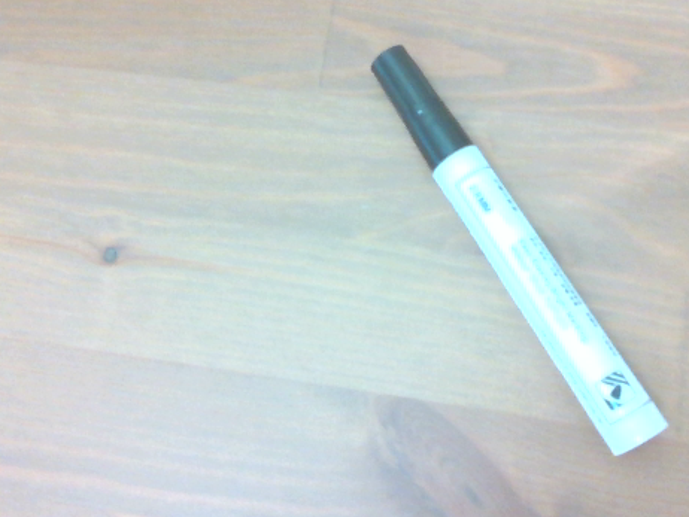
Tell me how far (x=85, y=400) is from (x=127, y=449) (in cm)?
2.1

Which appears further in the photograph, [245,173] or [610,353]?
[245,173]

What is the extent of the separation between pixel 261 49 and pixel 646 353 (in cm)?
15.4

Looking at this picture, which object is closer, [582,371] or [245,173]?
[582,371]

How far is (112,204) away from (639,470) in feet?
0.590

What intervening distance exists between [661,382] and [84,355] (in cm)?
17.4

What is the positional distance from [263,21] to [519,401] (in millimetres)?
148

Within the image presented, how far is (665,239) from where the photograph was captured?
269mm

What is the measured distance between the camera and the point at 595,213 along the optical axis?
27.3 centimetres

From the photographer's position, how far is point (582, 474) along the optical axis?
25.9 centimetres

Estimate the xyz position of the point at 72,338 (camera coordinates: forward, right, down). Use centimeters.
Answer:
(28.6, -8.5, 2.5)

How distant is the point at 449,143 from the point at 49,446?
152mm

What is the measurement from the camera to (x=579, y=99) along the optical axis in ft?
0.923

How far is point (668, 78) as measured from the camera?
27.9 cm

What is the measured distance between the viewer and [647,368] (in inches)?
10.32

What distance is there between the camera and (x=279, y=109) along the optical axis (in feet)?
0.963

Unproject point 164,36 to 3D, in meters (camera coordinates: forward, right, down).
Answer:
(0.304, -0.060, -0.075)

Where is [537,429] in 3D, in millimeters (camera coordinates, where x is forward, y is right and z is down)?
(263, 56, 50)

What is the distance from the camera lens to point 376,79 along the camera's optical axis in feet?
0.955

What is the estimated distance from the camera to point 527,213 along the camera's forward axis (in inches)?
10.86
